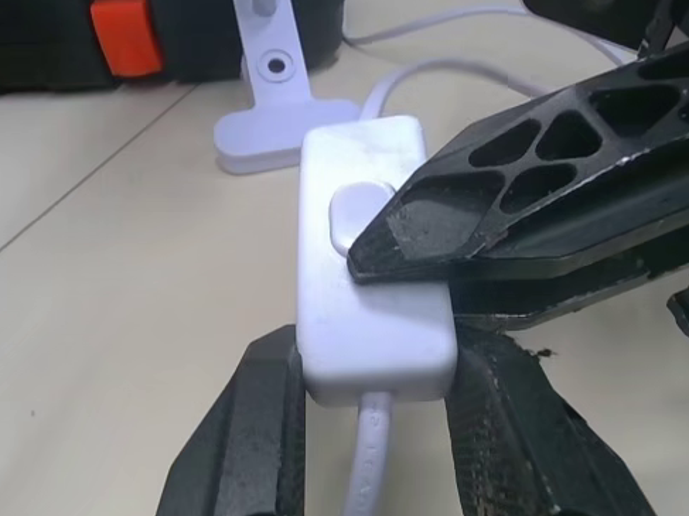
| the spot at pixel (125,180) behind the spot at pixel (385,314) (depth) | 18.8cm |
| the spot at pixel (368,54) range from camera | 35.9cm |
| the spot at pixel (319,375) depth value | 8.2cm |
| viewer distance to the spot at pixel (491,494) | 6.9cm |
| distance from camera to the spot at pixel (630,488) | 6.0cm |
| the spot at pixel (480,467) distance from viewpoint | 7.3cm |
